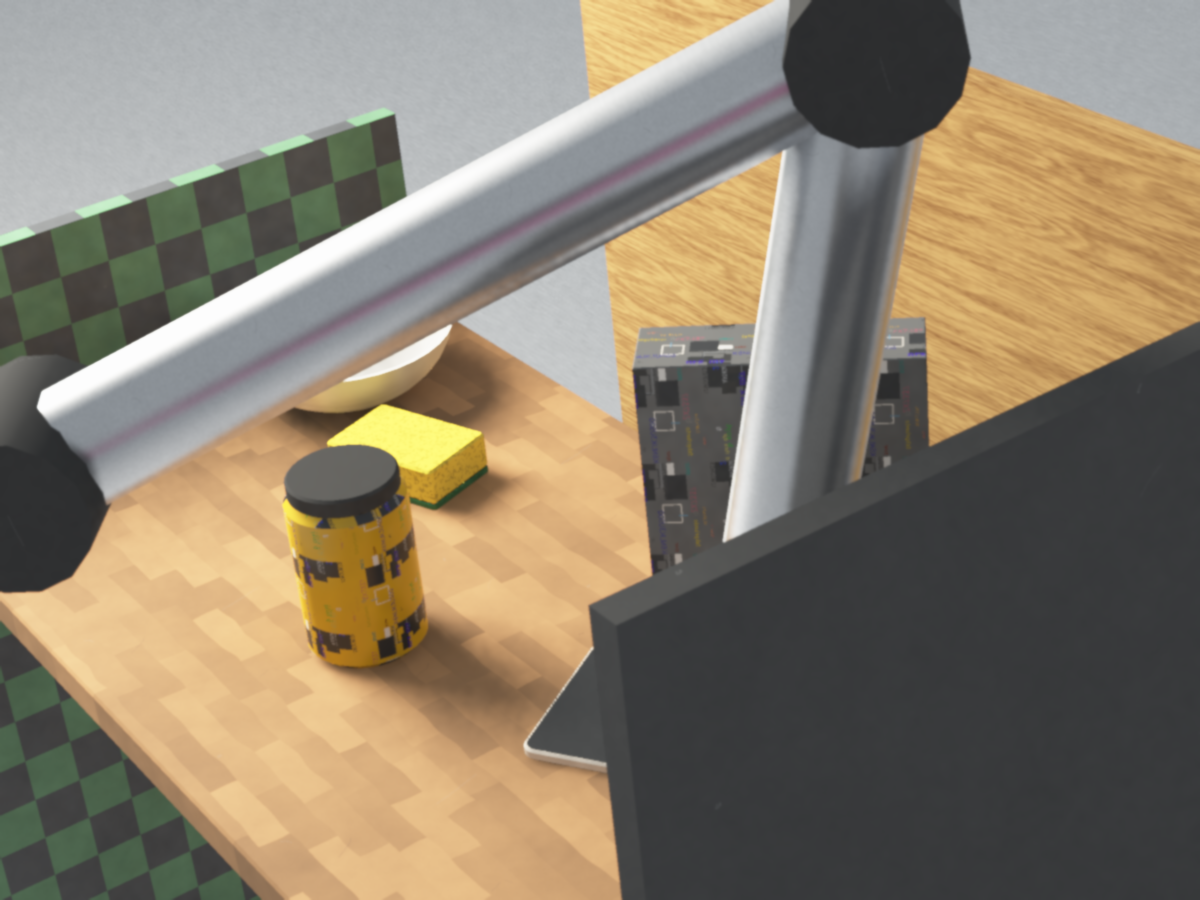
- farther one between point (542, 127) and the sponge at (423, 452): sponge at (423, 452)
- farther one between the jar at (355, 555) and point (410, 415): point (410, 415)
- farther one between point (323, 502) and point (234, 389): point (323, 502)
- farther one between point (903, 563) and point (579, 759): point (579, 759)
